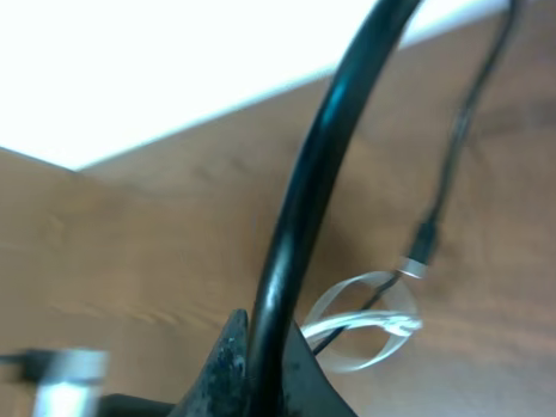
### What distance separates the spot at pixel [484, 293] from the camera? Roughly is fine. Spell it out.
Three hundred sixty-two millimetres

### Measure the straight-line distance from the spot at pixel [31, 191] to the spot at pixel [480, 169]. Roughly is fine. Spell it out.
Nine hundred forty-nine millimetres

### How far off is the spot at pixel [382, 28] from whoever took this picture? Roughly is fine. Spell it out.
Sixty-eight millimetres

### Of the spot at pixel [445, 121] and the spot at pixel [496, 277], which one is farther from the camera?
The spot at pixel [445, 121]

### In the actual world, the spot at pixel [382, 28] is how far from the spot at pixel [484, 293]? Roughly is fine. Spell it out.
Three hundred fifty-six millimetres

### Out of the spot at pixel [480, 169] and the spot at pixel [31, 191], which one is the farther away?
The spot at pixel [31, 191]

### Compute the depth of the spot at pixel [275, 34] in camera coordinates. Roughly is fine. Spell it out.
Four hundred sixty-seven millimetres

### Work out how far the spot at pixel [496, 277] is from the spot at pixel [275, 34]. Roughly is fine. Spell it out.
Three hundred fifty-four millimetres

